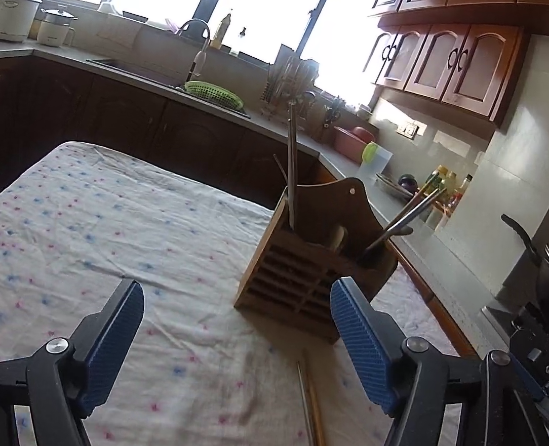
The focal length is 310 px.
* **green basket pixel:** column 214, row 91
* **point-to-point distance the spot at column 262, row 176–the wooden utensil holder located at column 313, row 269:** 128cm
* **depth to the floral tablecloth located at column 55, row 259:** 30cm
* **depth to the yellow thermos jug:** not visible
